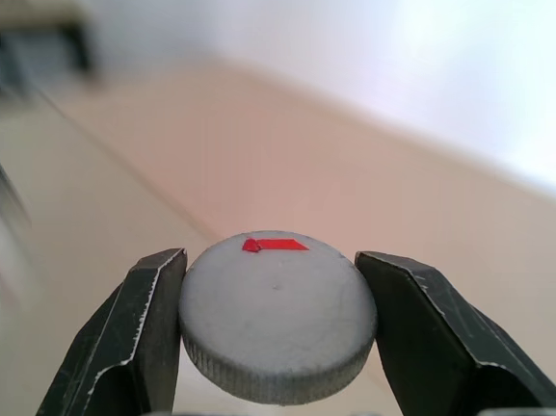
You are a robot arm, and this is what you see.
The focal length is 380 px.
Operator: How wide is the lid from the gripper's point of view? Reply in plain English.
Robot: It's about 4 cm across.
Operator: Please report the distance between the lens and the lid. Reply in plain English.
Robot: The depth is 8 cm.
